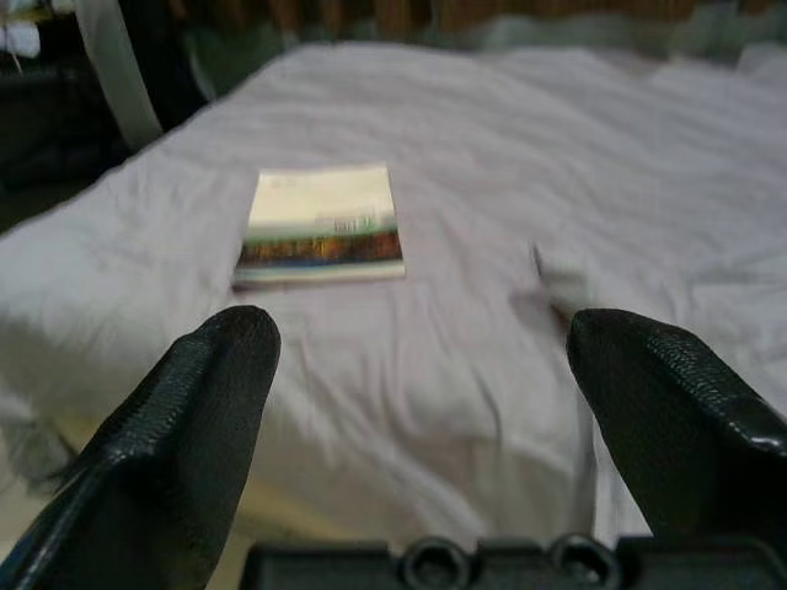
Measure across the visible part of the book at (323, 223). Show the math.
Physical span ≈ 19.8 cm
Edge pixels: (247, 228), (395, 220)
Span in pixels = √((395 - 247)² + (228 - 220)²) = 148 px
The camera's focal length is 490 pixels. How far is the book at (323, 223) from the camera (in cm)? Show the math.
Distance from the camera = focal length · physical span / span in pixels = 490 · 19.8 / 148 = 65.6 cm
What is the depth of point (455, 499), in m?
0.46
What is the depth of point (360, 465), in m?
0.47
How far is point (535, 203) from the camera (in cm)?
66.1
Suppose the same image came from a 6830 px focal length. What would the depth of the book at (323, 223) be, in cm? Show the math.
Distance from the camera = focal length · physical span / span in pixels = 6830 · 19.8 / 148 = 913.7 cm
